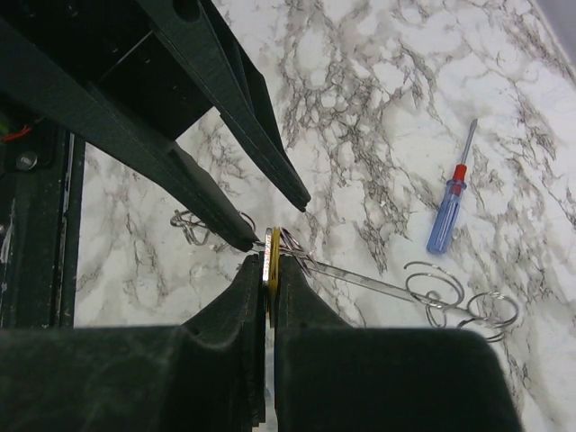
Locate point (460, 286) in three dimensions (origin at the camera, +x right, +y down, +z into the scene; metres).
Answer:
(0.198, 0.079, 0.409)

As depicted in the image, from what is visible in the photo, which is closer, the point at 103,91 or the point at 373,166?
the point at 103,91

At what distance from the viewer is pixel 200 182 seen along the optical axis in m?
0.142

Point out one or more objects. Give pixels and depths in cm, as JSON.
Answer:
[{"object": "key", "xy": [271, 256], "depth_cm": 11.3}]

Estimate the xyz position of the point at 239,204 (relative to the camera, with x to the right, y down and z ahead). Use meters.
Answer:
(-0.067, -0.018, 0.462)

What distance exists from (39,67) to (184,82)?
0.056 meters

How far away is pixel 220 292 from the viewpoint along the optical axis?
42.5cm

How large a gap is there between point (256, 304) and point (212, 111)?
1.535 ft

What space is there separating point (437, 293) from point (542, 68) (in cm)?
37.2

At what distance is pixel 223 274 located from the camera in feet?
1.419

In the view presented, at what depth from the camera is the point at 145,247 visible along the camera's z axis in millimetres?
451

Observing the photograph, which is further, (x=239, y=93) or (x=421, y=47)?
(x=421, y=47)

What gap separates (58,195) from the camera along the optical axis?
48.7 centimetres

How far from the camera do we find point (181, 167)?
0.451ft

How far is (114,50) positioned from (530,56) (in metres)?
0.593

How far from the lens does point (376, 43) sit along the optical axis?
537 mm

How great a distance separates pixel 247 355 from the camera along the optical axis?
79mm

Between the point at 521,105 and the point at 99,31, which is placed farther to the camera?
the point at 521,105
